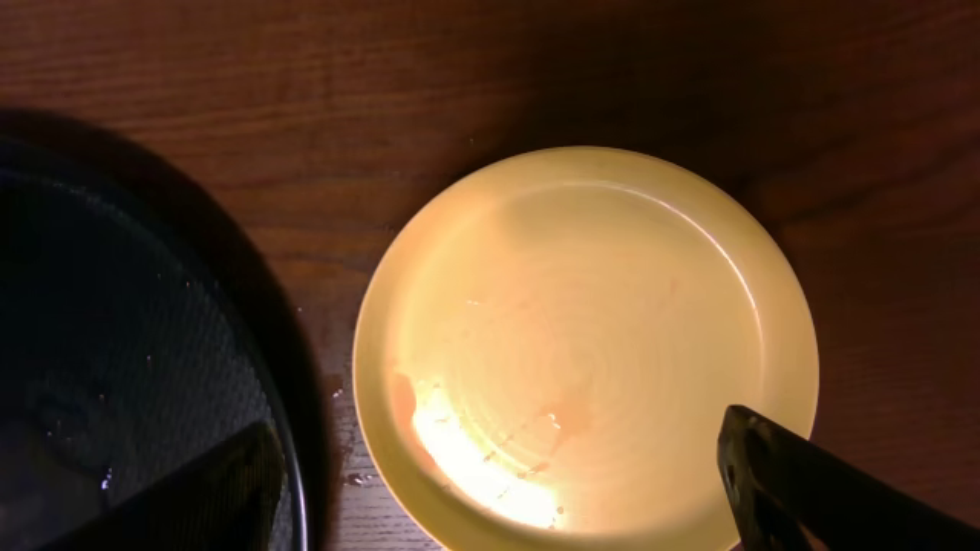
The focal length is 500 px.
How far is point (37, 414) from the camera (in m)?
0.25
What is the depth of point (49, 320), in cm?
24.4
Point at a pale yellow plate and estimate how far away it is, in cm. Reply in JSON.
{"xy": [584, 345], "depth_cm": 22.5}
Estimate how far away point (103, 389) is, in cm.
24.4
